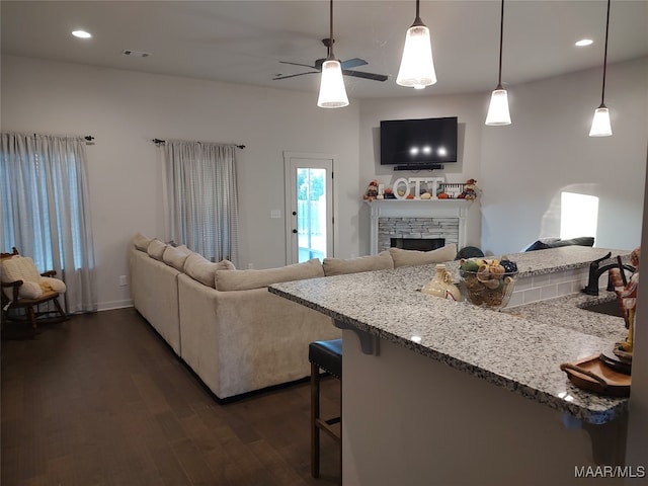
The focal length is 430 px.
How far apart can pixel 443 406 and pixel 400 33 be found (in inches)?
158

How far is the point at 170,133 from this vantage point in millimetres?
5695

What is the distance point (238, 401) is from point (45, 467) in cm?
112

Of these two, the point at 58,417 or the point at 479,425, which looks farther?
the point at 58,417

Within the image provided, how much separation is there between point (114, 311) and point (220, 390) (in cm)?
314

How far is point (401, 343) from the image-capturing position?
1.10 meters

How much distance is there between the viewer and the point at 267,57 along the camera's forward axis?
4973 mm

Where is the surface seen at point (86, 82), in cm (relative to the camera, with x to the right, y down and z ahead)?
(-286, -193, 513)

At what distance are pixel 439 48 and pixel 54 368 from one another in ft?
15.9

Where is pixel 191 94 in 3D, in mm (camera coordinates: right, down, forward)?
(-1807, -2029, 5828)

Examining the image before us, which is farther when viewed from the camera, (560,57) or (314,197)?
(314,197)

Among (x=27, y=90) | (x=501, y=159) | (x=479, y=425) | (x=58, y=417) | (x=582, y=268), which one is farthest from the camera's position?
(x=501, y=159)

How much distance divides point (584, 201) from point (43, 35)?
6.51 metres

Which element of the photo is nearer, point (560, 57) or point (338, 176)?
point (560, 57)

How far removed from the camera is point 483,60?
200 inches

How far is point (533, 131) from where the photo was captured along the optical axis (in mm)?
6109

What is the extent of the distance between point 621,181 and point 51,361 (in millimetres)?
6409

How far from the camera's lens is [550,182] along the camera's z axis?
5.96 m

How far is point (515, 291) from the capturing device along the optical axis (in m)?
1.95

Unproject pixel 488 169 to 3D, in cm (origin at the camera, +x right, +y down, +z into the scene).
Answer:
(261, -116, 675)

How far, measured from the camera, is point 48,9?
361 centimetres

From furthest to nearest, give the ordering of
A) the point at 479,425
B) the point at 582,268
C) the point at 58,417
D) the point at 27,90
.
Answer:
the point at 27,90
the point at 58,417
the point at 582,268
the point at 479,425

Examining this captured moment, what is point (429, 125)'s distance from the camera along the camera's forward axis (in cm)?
688
